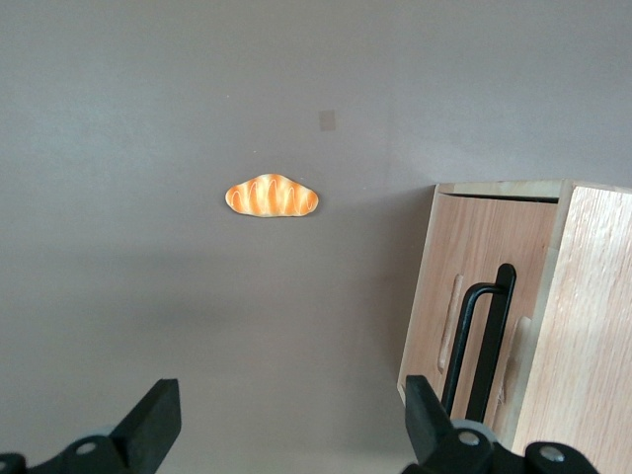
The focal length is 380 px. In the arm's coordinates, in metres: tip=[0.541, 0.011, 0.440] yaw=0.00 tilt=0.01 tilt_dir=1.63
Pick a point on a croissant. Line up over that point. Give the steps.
Croissant: pixel (269, 195)
Spot straight below the gripper: (309, 233)
Gap right in the image: about -0.057 m
Gap up in the image: about 0.061 m
Image right, in the arm's axes = (cos(yaw), sin(yaw)) = (cos(0.00), sin(0.00)) = (1.000, 0.000)
Image up, in the arm's axes = (-sin(yaw), cos(yaw)) = (0.000, 1.000)
Move = gap right * image right + gap up * image up = -0.057 * (1.000, 0.000) + 0.061 * (0.000, 1.000) = (-0.057, 0.061) m
Target = tip + move = (0.541, 0.011) + (-0.057, 0.061) = (0.484, 0.072) m
Length of the move = sqrt((-0.057)^2 + 0.061^2) = 0.083 m
Lined up already (within 0.02 m)? 0.083 >= 0.02, so no
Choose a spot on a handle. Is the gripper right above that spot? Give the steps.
Handle: pixel (501, 288)
Spot straight below the gripper: (309, 233)
Gap right in the image: about 0.176 m
Gap up in the image: about -0.018 m
Image right, in the arm's axes = (cos(yaw), sin(yaw)) = (cos(0.00), sin(0.00)) = (1.000, 0.000)
Image up, in the arm's axes = (-sin(yaw), cos(yaw)) = (0.000, 1.000)
Move = gap right * image right + gap up * image up = 0.176 * (1.000, 0.000) + (-0.018) * (0.000, 1.000) = (0.176, -0.018) m
Target = tip + move = (0.541, 0.011) + (0.176, -0.018) = (0.717, -0.007) m
Length of the move = sqrt(0.176^2 + (-0.018)^2) = 0.177 m
Lined up (within 0.02 m)? 0.177 >= 0.02, so no
